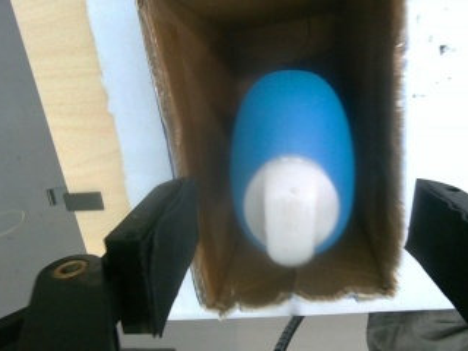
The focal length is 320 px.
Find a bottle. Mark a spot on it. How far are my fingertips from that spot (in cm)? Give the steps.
Where the fingertips would meet: at (297, 196), depth ≈ 11.4 cm
Bottle: at (293, 132), depth ≈ 12.1 cm
Ahead = object depth − fingertip depth = 12.1 − 11.4 = 0.7 cm
Right of the fingertips ≈ -0.1 cm
Down from the fingertips ≈ -2.4 cm
Distance = √(ahead² + right² + down²) = √(0.7² + (-0.1)² + (-2.4)²) = 2.5 cm
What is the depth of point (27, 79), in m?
0.97
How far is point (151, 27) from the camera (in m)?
0.12
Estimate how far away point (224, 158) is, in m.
0.21
